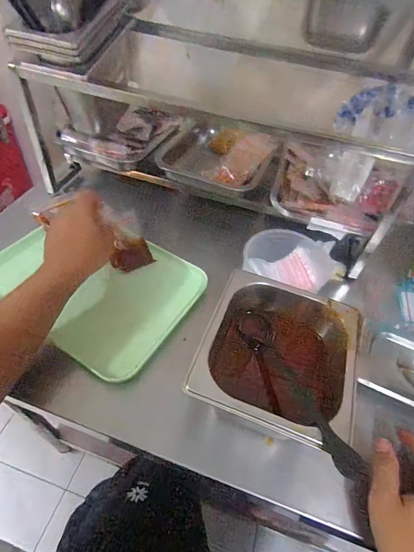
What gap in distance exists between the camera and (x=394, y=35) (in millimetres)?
562

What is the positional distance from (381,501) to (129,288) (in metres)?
0.39

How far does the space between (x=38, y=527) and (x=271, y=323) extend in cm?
103.4

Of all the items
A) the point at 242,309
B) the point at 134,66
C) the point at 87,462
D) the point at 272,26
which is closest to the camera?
the point at 242,309

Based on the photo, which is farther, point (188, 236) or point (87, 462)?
point (87, 462)

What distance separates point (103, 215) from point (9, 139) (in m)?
0.55

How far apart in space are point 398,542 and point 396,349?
0.22 metres

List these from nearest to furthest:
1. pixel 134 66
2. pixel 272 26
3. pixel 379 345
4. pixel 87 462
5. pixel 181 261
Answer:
pixel 379 345, pixel 181 261, pixel 272 26, pixel 134 66, pixel 87 462

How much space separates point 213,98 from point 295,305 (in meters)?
0.59

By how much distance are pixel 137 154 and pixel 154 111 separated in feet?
0.57

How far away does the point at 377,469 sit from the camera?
0.33 metres

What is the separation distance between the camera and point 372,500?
1.024 feet

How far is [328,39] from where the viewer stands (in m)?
0.50

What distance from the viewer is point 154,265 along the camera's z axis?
509 mm

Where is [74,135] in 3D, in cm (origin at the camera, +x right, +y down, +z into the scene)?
(-23.7, -25.2, 56.9)

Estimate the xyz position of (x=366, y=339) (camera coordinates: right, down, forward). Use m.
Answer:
(0.222, 0.088, 0.443)

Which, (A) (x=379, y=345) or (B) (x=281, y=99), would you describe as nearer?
(A) (x=379, y=345)

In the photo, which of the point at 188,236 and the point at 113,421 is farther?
the point at 188,236

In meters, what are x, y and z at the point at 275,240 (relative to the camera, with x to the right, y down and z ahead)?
(0.103, -0.053, 0.477)

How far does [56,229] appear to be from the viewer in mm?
406

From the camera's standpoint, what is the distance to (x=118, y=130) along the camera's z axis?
0.61 metres

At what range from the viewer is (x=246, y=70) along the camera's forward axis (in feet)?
2.29

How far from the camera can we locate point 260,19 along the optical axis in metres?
0.60
